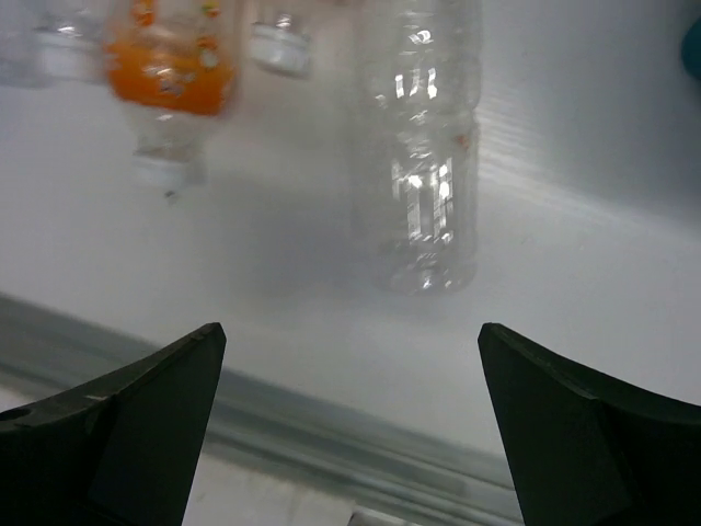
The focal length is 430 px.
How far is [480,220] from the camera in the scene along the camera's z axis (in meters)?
0.272

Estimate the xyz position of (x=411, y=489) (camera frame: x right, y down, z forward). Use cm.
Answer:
(4.4, 17.8, 34.1)

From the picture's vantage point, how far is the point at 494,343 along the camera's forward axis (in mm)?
134

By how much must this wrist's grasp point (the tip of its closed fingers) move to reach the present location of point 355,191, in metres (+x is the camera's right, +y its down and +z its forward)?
(0.002, -0.071, 0.125)

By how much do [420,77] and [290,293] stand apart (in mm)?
161

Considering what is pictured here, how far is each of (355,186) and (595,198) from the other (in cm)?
14.7

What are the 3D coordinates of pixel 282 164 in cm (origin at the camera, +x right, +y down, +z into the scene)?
(-4.7, -6.4, 27.3)

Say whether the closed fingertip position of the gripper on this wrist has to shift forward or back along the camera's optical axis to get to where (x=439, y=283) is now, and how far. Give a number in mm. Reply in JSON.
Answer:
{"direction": "forward", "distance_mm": 138}

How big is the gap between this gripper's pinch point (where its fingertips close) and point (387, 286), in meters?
0.145

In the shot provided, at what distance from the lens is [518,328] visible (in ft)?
0.956

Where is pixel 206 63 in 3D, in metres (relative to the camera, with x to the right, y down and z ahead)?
(-0.075, -0.102, 0.215)

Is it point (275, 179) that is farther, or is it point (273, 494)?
point (273, 494)

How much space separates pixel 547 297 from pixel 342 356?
14.6cm

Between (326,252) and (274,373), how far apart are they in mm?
103

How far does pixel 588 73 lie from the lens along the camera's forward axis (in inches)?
9.50

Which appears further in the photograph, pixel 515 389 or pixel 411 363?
pixel 411 363

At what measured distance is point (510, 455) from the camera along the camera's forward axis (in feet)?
0.399

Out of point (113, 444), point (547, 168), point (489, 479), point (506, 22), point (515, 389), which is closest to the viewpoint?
point (113, 444)

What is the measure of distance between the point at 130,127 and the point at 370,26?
164mm

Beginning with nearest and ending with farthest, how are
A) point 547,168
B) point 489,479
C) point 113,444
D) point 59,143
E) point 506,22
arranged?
point 113,444 → point 506,22 → point 547,168 → point 59,143 → point 489,479

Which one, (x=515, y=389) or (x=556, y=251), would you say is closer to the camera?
(x=515, y=389)

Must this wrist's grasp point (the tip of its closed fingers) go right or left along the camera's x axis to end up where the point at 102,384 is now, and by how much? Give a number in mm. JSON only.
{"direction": "left", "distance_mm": 54}

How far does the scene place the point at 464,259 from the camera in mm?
280

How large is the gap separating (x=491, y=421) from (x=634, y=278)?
0.139 meters

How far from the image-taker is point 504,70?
245 mm

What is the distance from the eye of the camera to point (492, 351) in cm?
13.6

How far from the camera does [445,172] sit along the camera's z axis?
265 millimetres
